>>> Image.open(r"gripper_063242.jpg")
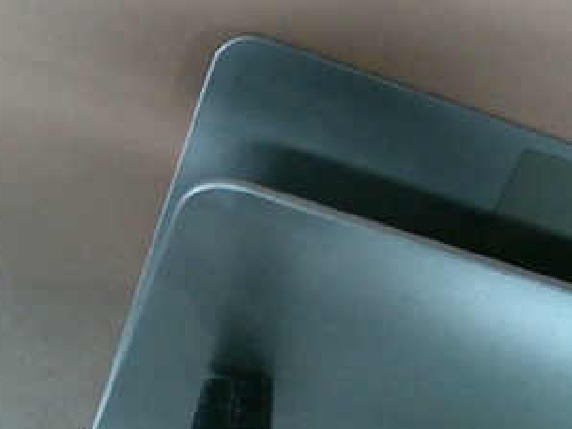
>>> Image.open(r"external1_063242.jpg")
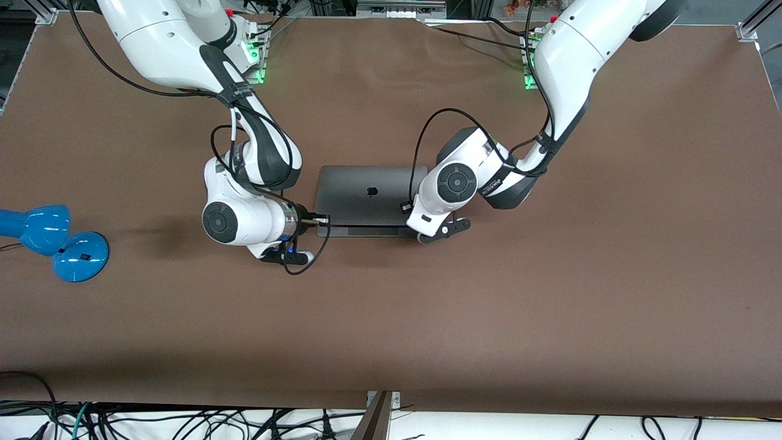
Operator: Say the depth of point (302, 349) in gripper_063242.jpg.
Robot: 18.6 cm.
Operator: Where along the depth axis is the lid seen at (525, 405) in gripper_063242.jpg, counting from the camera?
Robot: 19.5 cm.
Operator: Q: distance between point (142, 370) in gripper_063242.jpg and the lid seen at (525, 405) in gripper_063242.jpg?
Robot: 9.9 cm.
